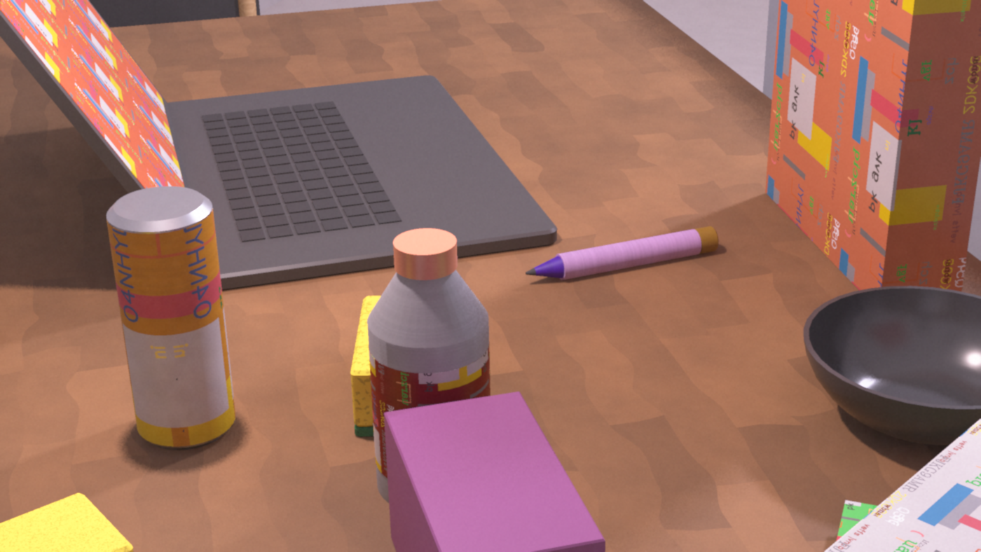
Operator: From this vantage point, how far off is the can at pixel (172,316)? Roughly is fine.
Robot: approximately 735 mm
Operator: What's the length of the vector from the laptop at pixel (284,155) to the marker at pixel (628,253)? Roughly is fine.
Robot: approximately 313 mm
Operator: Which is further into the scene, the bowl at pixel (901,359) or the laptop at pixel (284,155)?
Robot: the laptop
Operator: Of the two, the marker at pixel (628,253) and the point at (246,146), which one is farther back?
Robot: the point at (246,146)
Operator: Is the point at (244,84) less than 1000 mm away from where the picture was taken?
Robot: nope
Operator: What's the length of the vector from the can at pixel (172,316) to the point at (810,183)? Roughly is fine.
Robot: approximately 465 mm
